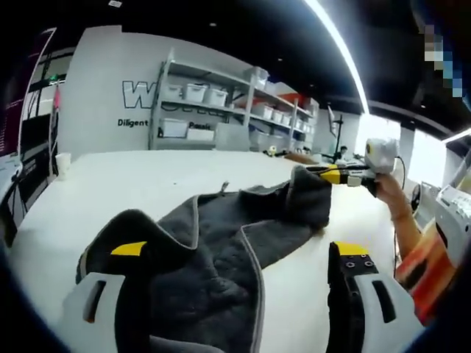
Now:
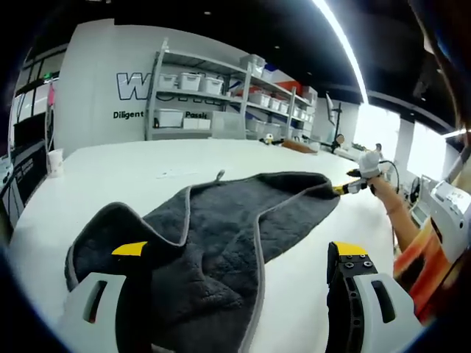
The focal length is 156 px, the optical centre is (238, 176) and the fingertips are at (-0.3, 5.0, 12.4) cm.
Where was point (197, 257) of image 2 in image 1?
[209, 260]
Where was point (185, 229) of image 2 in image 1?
[195, 234]
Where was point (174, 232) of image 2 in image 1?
[185, 237]
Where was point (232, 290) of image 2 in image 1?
[239, 289]
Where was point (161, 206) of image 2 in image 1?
[171, 213]
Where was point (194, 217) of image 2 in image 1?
[200, 224]
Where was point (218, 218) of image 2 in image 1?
[225, 226]
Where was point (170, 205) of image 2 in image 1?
[179, 212]
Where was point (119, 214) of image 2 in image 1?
[135, 219]
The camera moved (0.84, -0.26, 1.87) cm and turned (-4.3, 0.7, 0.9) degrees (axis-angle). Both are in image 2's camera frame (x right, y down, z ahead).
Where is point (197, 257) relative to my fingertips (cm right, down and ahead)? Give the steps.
Match in image 1: (209, 260)
Lens distortion: noticeable, but triangulation still works here
Without the rotation = (209, 260) rotated by (4.3, -0.7, -0.9) degrees = (209, 246)
Shift in x = 209 - 197 = 12 px
Pixels from centre = 209 - 238 = -29 px
Depth = (focal length · move right - pixels from centre · move ahead) / shift = (156 · 0.84 - (-29) · 1.87) / 12 = (131.04 - (-54.23)) / 12 = 185.27 / 12 = 15.4 cm
Right of the camera ≈ -4.6 cm
Down from the camera ≈ 9.2 cm
Offset = (right, down, depth) - fingertips = (-4.6, 9.2, 15.4) - (-0.3, 5.0, 12.4) = (-4.3, 4.2, 3.0) cm
If I closed now, would that point be between the fingertips? no
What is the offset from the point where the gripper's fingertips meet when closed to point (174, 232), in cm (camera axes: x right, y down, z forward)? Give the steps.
Match in image 1: (185, 237)
Lens distortion: too large to triangulate
Depth by eye ≈ 19.6 cm
Right of the camera ≈ -9.0 cm
Down from the camera ≈ 8.0 cm
Offset = (right, down, depth) - fingertips = (-9.0, 8.0, 19.6) - (-0.3, 5.0, 12.4) = (-8.7, 3.0, 7.2) cm
If I closed now, would that point be between the fingertips? no
